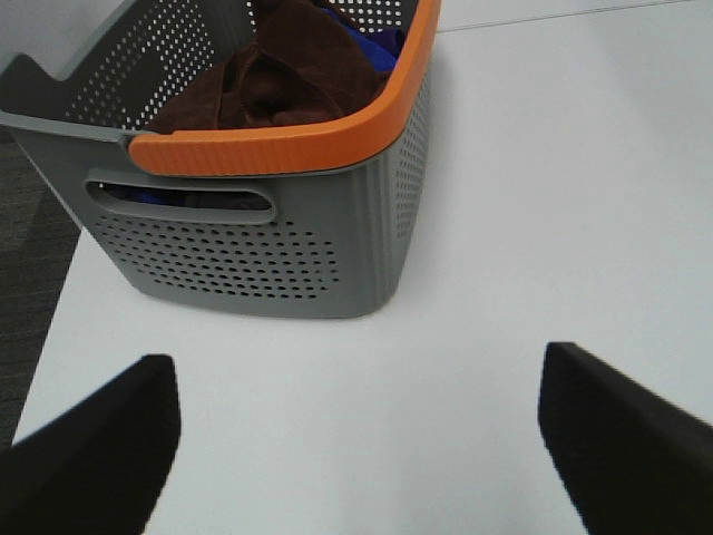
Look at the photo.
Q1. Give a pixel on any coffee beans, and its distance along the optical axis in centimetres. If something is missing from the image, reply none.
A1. none

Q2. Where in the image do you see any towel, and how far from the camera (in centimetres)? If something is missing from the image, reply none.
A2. x=280, y=67, 45.6 cm

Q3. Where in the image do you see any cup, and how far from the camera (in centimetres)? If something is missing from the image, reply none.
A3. none

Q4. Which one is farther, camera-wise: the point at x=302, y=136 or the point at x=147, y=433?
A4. Probably the point at x=302, y=136.

